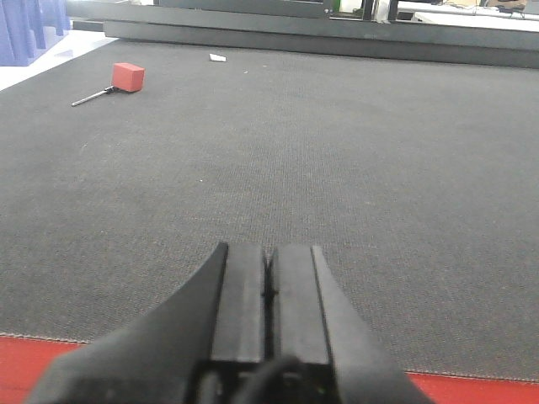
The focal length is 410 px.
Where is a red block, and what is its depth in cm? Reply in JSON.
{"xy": [128, 76], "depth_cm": 66.4}
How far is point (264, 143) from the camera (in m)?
0.502
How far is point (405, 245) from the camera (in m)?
0.334
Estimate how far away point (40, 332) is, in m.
0.239
